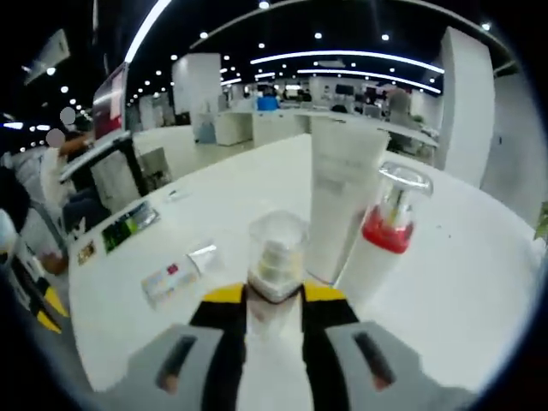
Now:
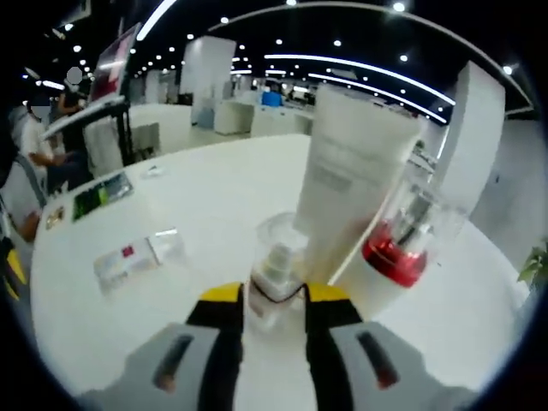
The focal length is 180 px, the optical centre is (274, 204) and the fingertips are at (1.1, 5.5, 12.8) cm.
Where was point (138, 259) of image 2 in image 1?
[182, 275]
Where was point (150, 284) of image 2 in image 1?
[194, 294]
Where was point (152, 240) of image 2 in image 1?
[193, 256]
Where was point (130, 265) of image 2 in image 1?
[175, 281]
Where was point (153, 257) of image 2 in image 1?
[196, 271]
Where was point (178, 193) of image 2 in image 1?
[203, 212]
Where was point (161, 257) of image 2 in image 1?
[203, 269]
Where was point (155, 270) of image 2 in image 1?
[198, 281]
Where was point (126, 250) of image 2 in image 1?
[171, 268]
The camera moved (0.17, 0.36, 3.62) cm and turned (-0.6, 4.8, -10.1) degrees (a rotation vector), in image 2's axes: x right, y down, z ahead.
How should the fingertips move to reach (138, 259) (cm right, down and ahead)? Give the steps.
Same point in image 1: (182, 275)
Lens distortion: too large to triangulate
Depth by eye ≈ 14.5 cm
Right of the camera ≈ -14.7 cm
Down from the camera ≈ 6.0 cm
Offset = (right, down, depth) - fingertips = (-14.7, 6.0, 14.5) - (1.1, 5.5, 12.8) = (-15.8, 0.5, 1.7) cm
Between the fingers? no
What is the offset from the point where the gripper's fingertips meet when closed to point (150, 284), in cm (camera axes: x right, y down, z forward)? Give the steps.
Same point in image 1: (194, 294)
Lens distortion: too large to triangulate
Depth by eye ≈ 14.6 cm
Right of the camera ≈ -13.5 cm
Down from the camera ≈ 8.8 cm
Offset = (right, down, depth) - fingertips = (-13.5, 8.8, 14.6) - (1.1, 5.5, 12.8) = (-14.6, 3.3, 1.8) cm
Between the fingers? no
